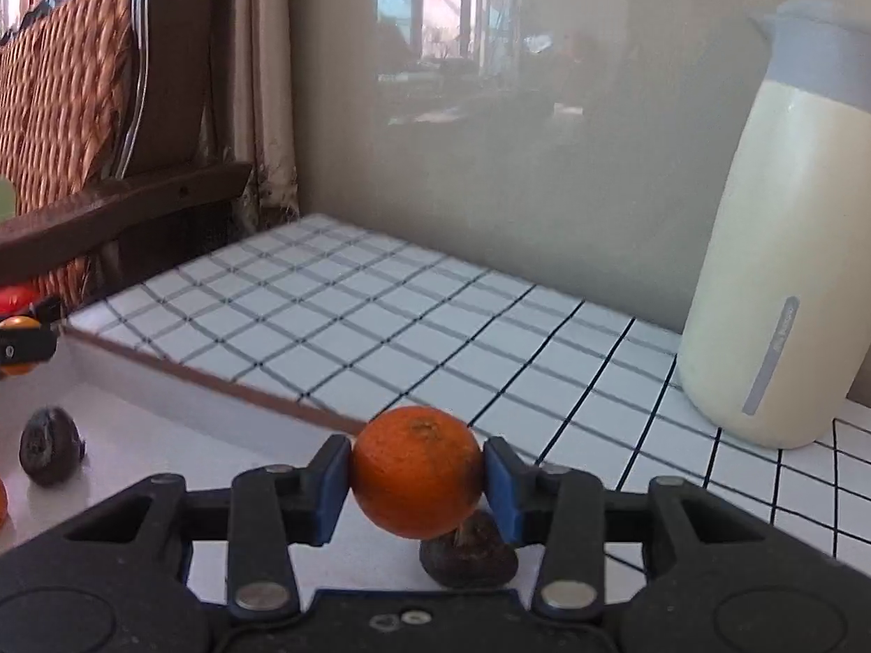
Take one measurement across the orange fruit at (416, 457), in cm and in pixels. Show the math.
True size ~ 3.6 cm
Edges: (416, 406), (416, 538)
Apparent size = 538 - 406 = 132 px
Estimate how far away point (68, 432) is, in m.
0.232
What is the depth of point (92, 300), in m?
0.539
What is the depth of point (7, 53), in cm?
86.3
